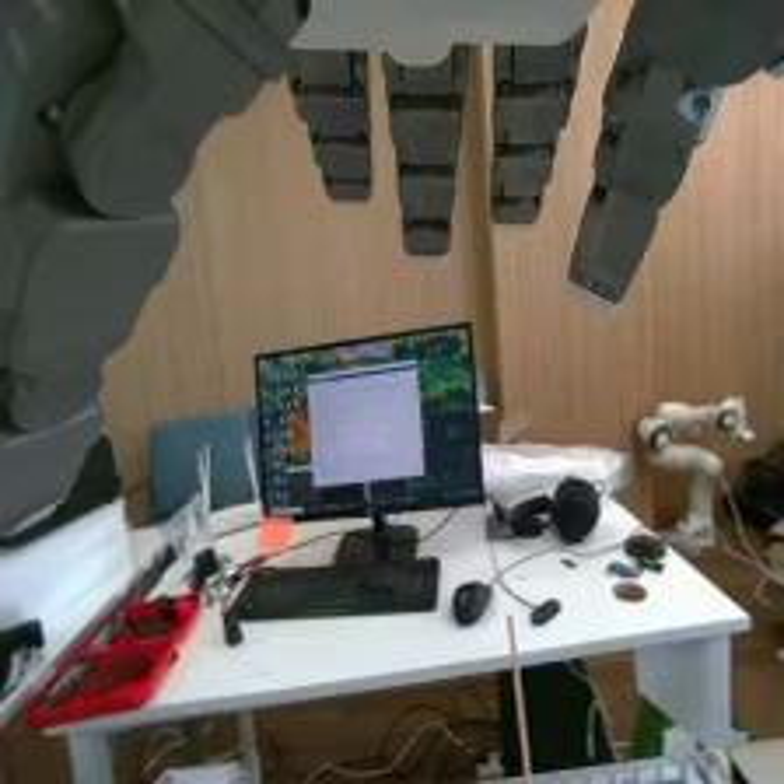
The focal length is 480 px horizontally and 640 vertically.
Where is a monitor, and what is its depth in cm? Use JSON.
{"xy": [383, 425], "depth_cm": 115.4}
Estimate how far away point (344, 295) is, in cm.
282.6
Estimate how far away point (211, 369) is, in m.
2.833
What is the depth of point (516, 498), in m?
1.206
